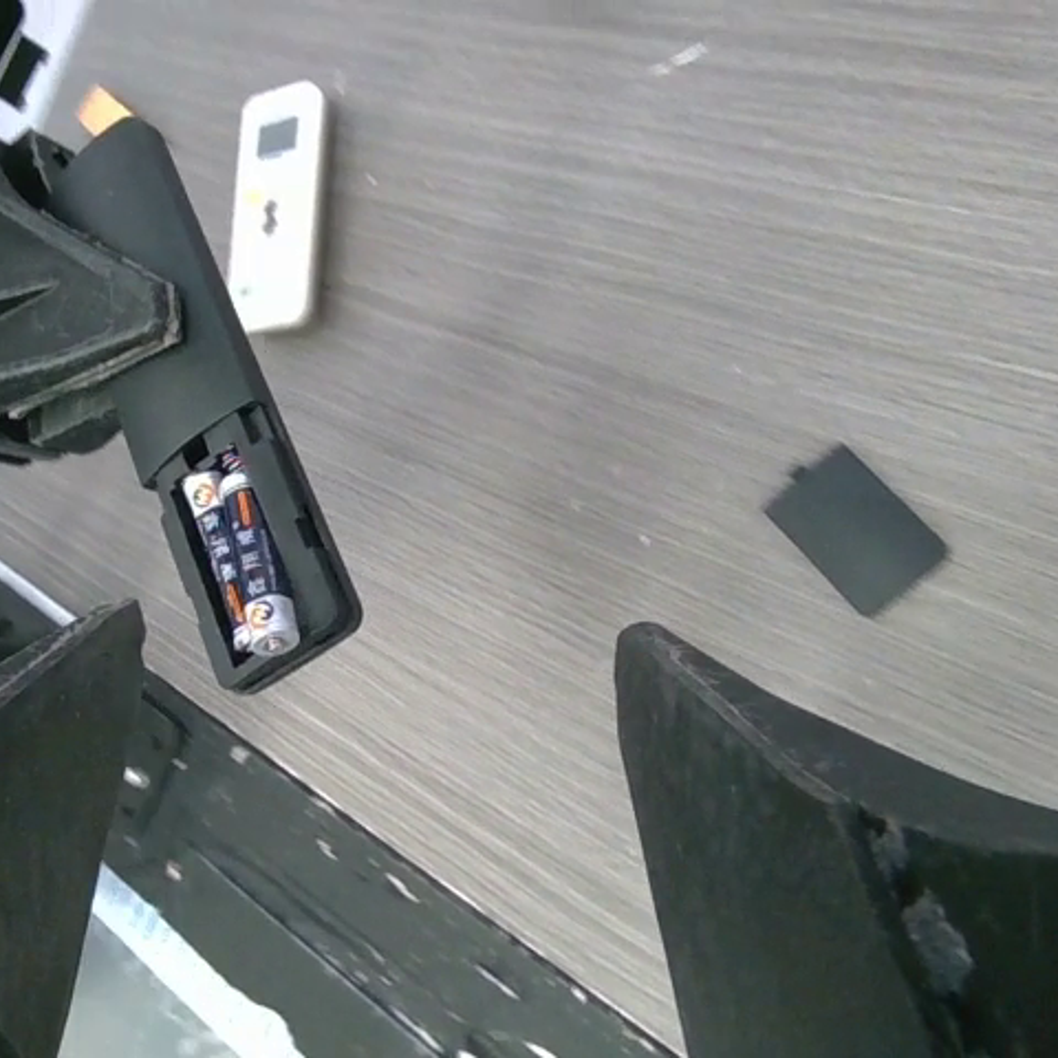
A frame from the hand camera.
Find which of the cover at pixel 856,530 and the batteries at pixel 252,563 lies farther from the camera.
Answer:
I'd go with the cover.
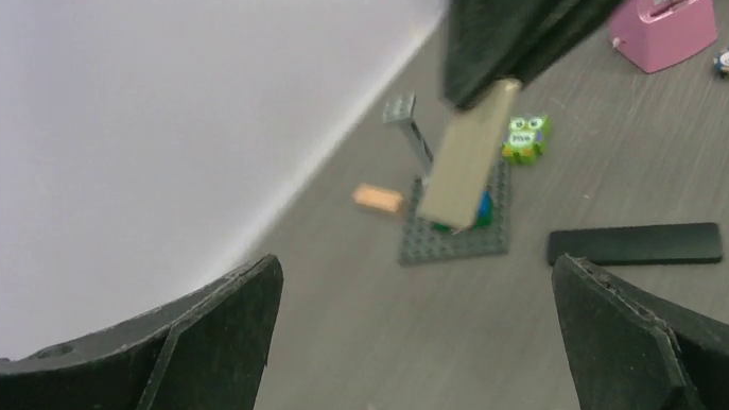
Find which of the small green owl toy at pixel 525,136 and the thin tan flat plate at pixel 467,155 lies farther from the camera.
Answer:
I'd go with the small green owl toy.
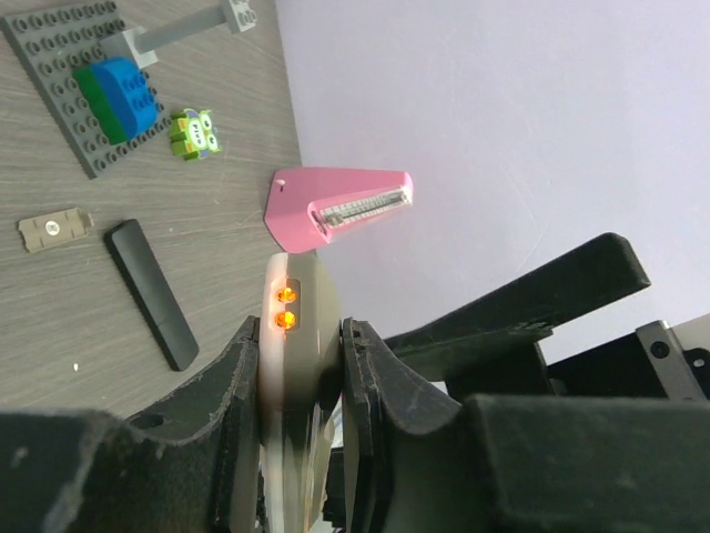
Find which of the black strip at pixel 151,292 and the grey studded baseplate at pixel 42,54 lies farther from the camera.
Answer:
I'd go with the black strip.
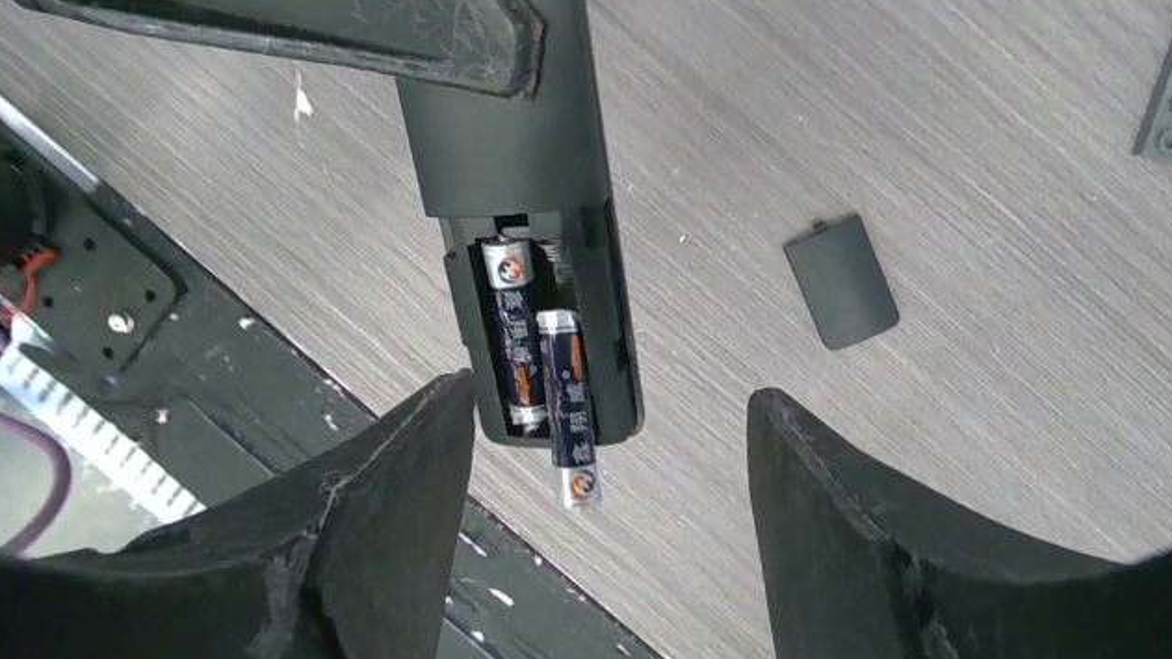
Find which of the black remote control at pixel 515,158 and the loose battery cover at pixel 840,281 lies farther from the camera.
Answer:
I'd go with the loose battery cover.
